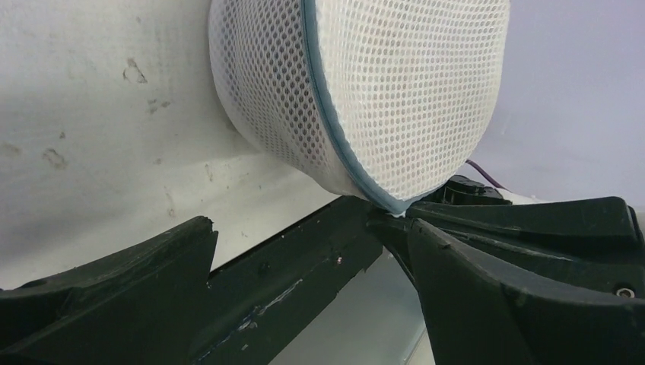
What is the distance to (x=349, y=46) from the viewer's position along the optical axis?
0.130m

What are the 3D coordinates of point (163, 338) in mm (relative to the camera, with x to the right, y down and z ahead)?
(-49, 47, 101)

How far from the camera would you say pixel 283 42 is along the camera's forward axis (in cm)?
13.5

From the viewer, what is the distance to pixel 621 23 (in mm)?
535

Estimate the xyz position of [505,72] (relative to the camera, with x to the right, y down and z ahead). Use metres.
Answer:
(0.369, -0.228, 0.651)

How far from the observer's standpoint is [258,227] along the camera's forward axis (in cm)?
28.7

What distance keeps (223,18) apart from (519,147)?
2.252 feet

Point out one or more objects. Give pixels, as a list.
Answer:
- grey-blue zip band (323, 98)

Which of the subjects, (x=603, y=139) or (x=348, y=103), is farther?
(x=603, y=139)

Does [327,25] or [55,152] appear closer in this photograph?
[327,25]

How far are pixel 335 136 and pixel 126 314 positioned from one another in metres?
0.091

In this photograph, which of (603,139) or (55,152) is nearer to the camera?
(55,152)

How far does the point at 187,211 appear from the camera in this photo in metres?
0.225

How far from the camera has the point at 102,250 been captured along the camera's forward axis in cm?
18.5

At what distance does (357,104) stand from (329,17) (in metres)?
0.035

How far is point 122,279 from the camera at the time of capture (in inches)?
3.19

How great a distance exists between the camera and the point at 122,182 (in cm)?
18.6

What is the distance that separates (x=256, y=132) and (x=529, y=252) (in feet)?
0.518
